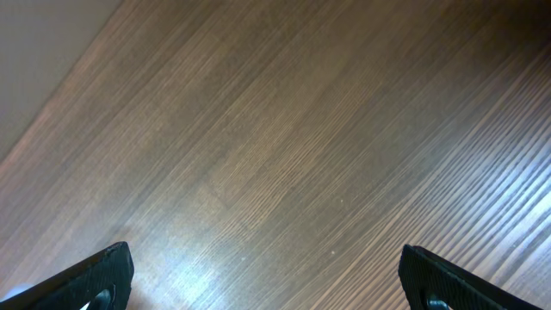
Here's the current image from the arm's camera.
the surface at column 67, row 159 or the surface at column 89, row 283 nearer to camera

The surface at column 89, row 283

If I drew a straight line from the surface at column 67, row 159 to the surface at column 121, row 220, how long would it be?

About 13.4 cm

depth of the surface at column 121, row 220

About 41.0 cm

What distance separates the surface at column 41, row 153 from the camera?

About 43.8 cm

For the surface at column 163, row 264 and the surface at column 462, row 226, whose distance to the camera is larger?

The surface at column 163, row 264

Is the surface at column 320, row 29 at less than 20 cm from the camera? (yes/no)

No

In three-dimensional space, how far apart are the surface at column 163, row 264 and the surface at column 462, row 226?

About 39.8 cm

